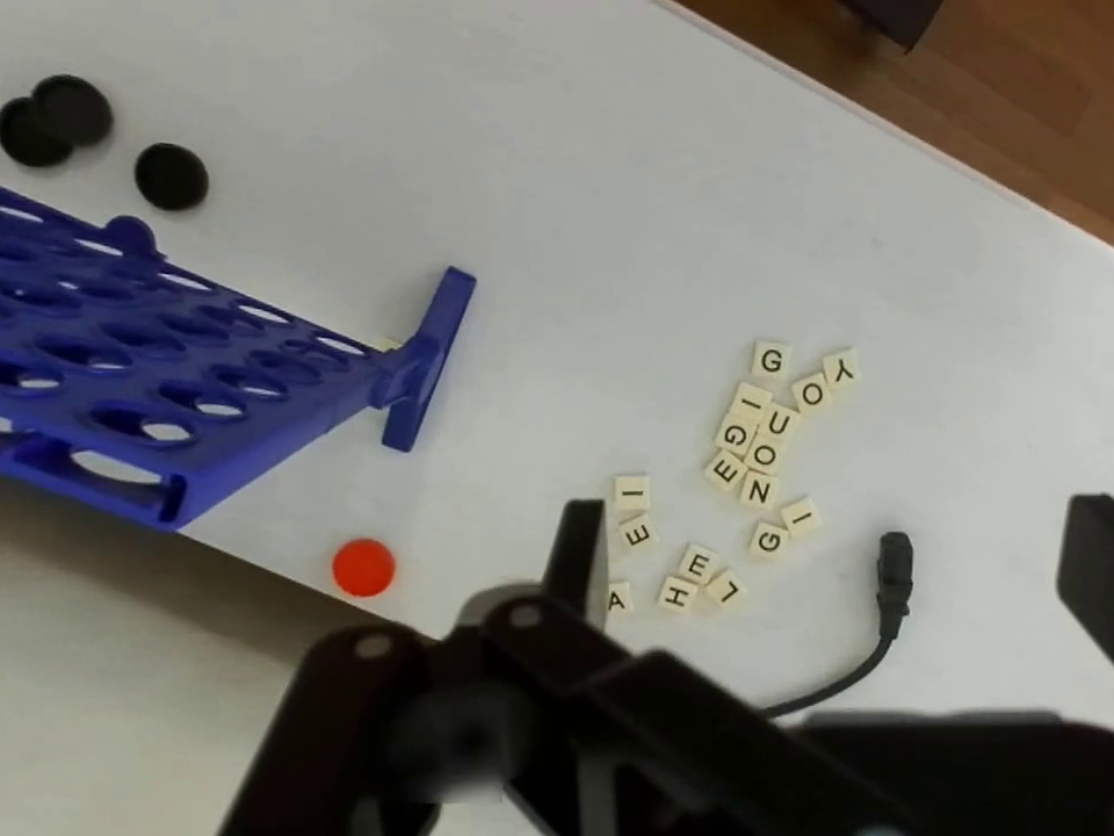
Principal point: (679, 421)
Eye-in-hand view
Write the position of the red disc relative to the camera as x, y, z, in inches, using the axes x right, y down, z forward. (-6.8, 3.2, 18.5)
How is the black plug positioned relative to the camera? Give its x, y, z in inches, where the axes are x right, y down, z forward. (4.7, 3.4, 18.4)
